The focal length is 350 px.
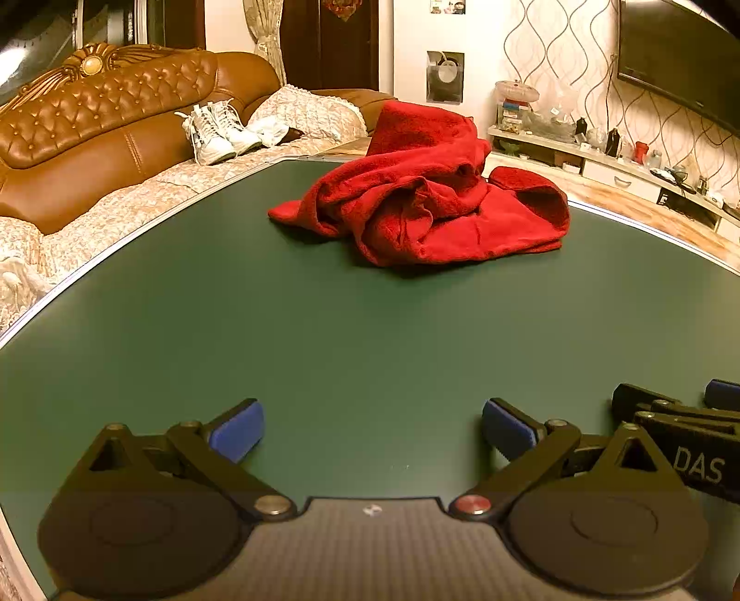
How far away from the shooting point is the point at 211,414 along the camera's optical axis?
156 mm

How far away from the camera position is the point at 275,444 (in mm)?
147

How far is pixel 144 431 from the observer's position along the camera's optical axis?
14.4 cm

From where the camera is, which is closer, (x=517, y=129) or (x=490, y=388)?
(x=490, y=388)

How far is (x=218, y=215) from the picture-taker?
13.66 inches

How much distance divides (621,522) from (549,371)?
0.144 m

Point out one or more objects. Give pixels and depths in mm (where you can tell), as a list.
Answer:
- crumpled red fleece garment [429, 203]: 250 mm
- green table [323, 333]: 203 mm
- brown leather sofa [93, 138]

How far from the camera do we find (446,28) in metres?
1.402

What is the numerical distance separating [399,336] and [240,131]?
3.702 ft

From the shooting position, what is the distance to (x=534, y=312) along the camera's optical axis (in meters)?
0.216

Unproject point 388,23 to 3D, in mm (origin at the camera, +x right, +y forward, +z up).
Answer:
(104, 1517, 1741)

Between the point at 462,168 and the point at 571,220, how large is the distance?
0.522 feet

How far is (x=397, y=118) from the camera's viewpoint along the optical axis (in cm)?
32.4

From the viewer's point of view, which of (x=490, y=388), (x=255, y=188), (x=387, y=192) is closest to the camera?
(x=490, y=388)

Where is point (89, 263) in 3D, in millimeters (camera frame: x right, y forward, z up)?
(-307, 279, 55)

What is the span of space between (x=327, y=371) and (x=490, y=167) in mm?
540

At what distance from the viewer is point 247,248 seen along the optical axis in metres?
0.286
